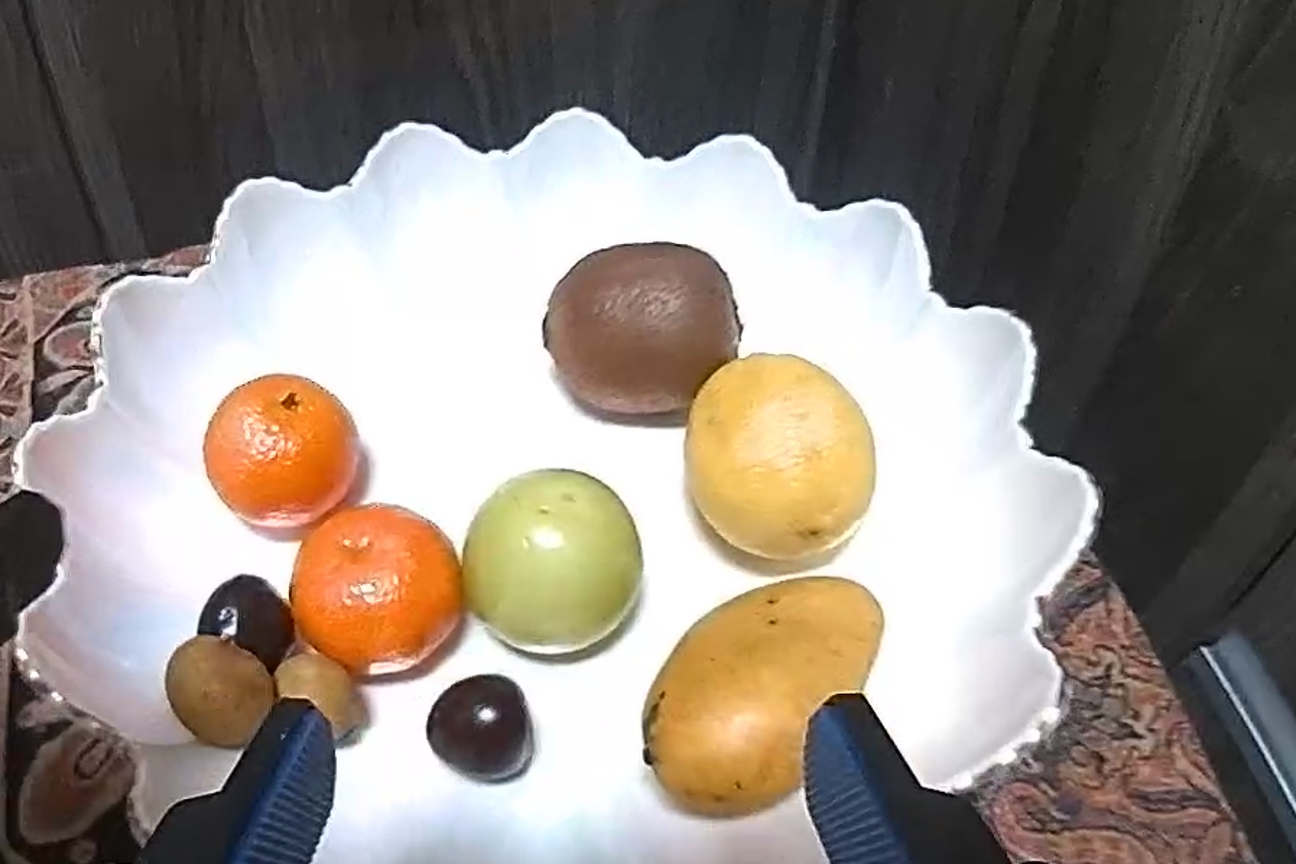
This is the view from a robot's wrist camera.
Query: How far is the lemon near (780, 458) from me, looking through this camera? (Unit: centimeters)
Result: 22.7
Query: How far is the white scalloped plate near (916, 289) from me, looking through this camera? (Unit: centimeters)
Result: 26.5
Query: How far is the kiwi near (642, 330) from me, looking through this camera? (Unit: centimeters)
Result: 26.6
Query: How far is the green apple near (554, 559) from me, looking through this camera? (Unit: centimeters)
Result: 21.6
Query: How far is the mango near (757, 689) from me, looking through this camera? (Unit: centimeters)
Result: 18.5
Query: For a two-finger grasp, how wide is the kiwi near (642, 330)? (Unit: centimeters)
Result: 6.3
